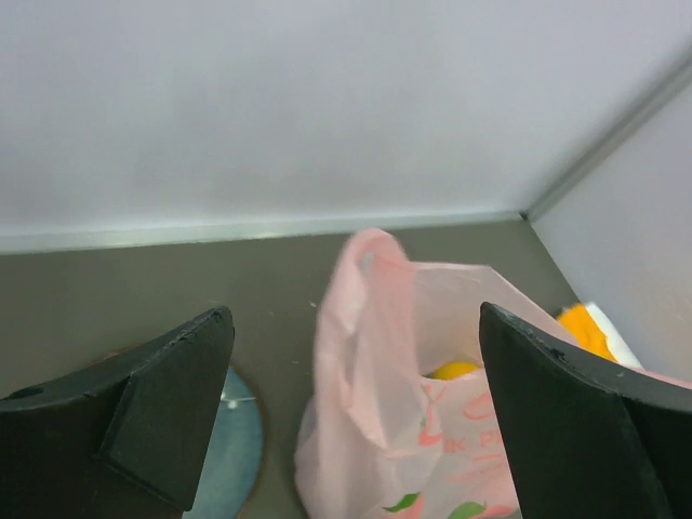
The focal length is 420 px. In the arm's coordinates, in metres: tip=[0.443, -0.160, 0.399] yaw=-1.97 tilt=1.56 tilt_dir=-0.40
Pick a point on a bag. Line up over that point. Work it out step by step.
Bag: pixel (397, 442)
Spot straight below the gripper: (224, 497)
Gap right in the image ~ 0.099 m
Gap up in the image ~ 0.014 m
Image right, in the arm's axes = (cos(yaw), sin(yaw)) = (cos(-1.97), sin(-1.97)) = (-0.389, -0.921)
Image up, in the arm's axes = (-sin(yaw), cos(yaw)) = (0.921, -0.389)
Move = gap right * image right + gap up * image up = 0.099 * (-0.389, -0.921) + 0.014 * (0.921, -0.389) = (-0.026, -0.097) m
Target = tip + move = (0.443, -0.160) + (-0.026, -0.097) = (0.417, -0.257) m
Distance to move = sqrt((-0.026)**2 + (-0.097)**2) = 0.100 m
Already lined up (within 0.02 m)? 0.100 >= 0.02, so no
